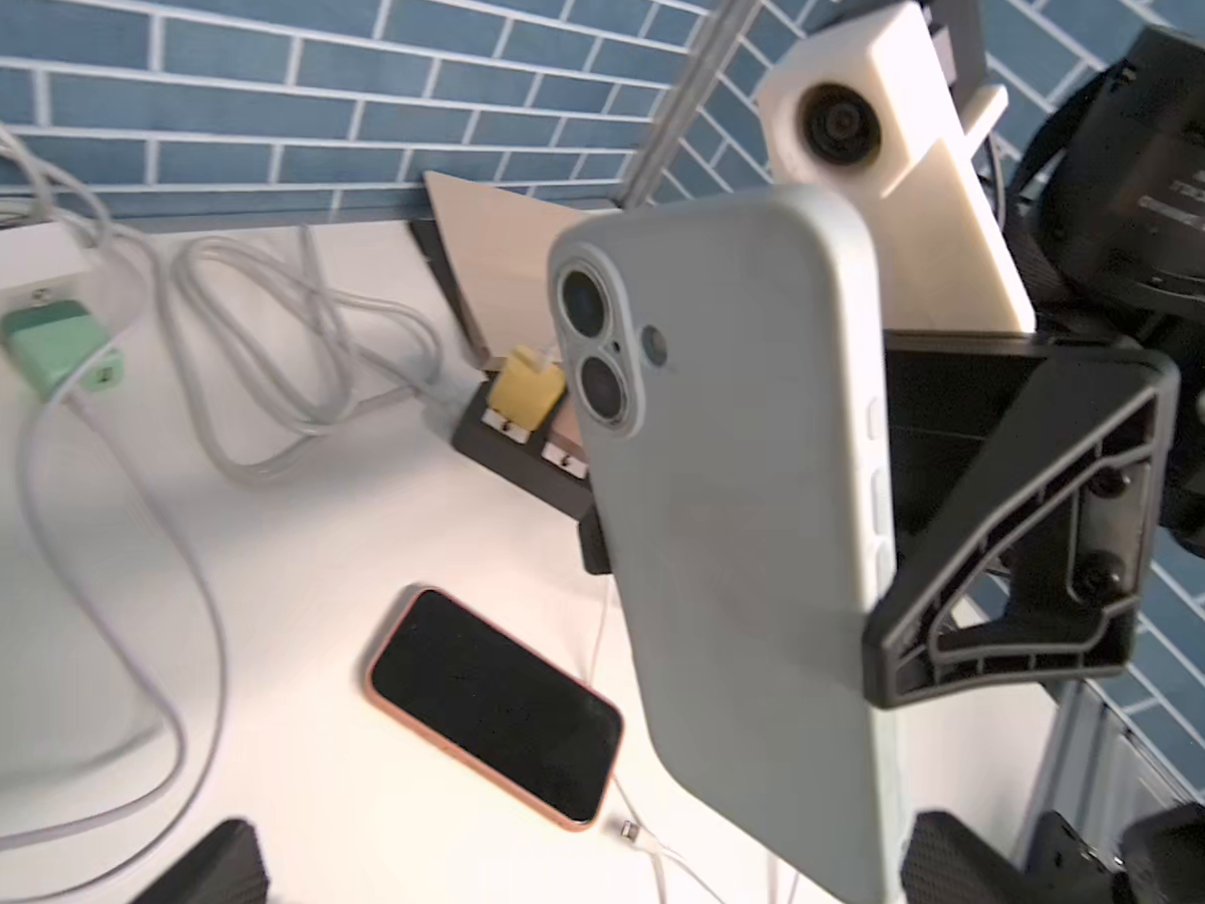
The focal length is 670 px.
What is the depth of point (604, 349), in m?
0.14
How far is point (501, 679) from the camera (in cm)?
39.1
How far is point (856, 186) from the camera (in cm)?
13.4
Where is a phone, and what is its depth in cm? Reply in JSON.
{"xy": [456, 678], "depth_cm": 38.1}
